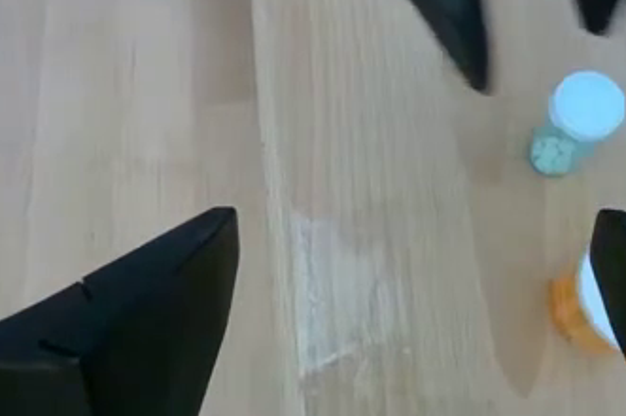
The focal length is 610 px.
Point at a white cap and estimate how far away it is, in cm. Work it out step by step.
Location: (589, 97)
Opposite edges: (562, 82), (612, 131)
Apparent span = sqrt((612 - 562)^2 + (131 - 82)^2) = 70 px
Real span: about 2.6 cm
Depth = focal length * real span / apparent span = 610 * 2.6 / 70 = 22.7 cm
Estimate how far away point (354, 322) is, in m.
0.27
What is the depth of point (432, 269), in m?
0.28
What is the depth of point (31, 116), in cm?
36.3
